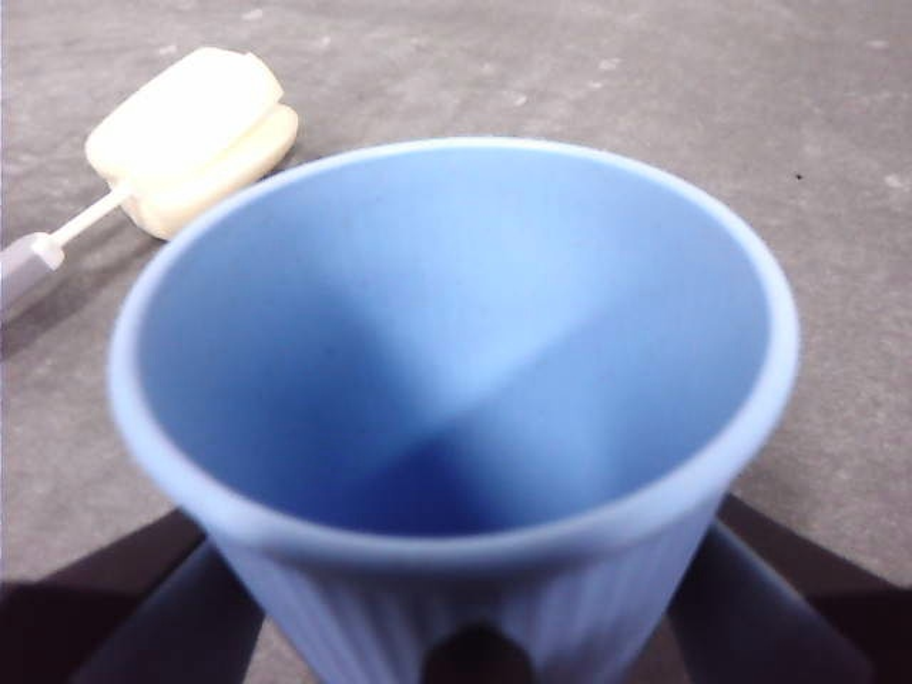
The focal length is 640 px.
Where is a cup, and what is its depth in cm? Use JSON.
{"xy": [456, 426], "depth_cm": 13.5}
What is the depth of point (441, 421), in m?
0.134
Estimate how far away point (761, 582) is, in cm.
9.7
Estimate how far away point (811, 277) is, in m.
0.228
